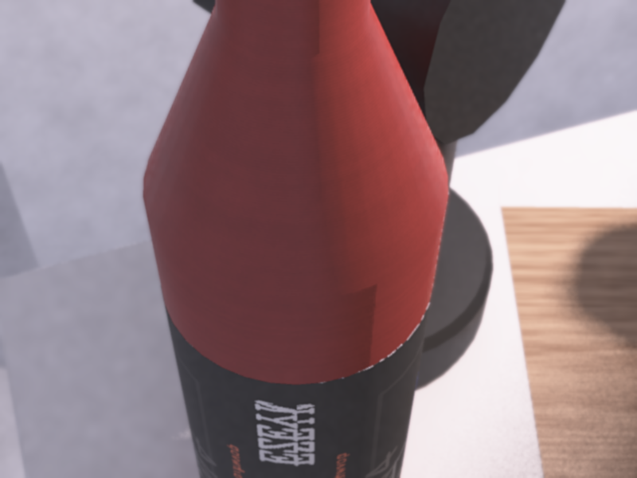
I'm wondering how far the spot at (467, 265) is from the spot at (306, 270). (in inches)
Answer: ~8.4 inches
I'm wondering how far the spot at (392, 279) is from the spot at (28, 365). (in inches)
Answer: ~9.9 inches
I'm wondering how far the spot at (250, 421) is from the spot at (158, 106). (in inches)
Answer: ~24.6 inches
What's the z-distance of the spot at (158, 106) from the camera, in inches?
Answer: ~33.1 inches
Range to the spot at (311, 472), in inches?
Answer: ~10.8 inches
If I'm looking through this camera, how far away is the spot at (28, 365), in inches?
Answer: ~16.2 inches
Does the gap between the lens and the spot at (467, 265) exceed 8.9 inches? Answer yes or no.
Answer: Yes
